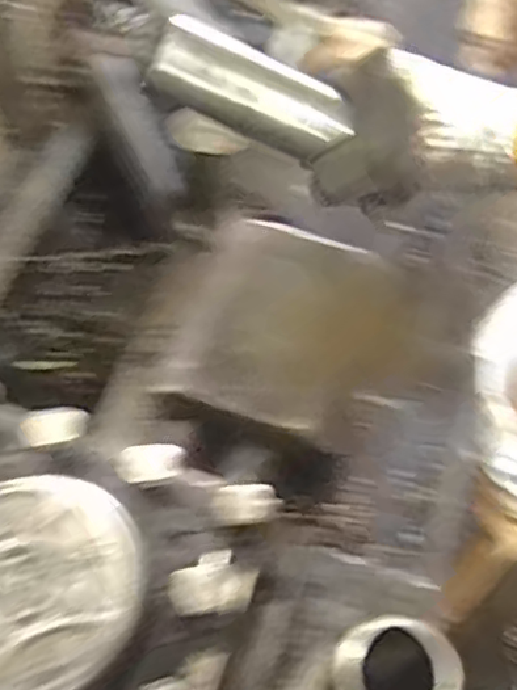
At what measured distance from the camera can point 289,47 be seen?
0.691 m

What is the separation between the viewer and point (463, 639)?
4.273ft

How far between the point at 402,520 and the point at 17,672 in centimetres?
30.9

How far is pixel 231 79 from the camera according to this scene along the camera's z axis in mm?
437

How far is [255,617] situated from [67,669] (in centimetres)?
16.5

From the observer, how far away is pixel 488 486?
0.974 m

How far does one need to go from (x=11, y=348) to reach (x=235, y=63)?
1.144ft

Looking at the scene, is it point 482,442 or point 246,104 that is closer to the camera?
point 246,104

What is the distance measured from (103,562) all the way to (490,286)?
1474 mm

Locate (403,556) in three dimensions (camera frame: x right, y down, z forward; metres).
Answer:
(0.093, 0.136, 0.533)

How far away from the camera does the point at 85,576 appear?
0.308 m

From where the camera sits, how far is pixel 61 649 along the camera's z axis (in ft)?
0.972

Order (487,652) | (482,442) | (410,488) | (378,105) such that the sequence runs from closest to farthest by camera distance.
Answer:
(378,105), (410,488), (482,442), (487,652)

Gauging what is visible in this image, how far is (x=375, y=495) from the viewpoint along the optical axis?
0.548 meters

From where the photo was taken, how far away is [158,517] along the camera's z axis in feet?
1.155

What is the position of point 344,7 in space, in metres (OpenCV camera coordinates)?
(0.077, -0.302, 0.721)

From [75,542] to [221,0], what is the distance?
538 mm

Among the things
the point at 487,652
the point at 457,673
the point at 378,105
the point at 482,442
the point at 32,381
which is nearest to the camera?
the point at 457,673

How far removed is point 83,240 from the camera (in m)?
0.772

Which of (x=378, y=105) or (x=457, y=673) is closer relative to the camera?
(x=457, y=673)

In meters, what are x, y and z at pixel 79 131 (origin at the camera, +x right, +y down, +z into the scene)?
(-0.157, -0.187, 0.713)

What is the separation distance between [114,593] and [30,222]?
450 mm

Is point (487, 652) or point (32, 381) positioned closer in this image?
point (32, 381)
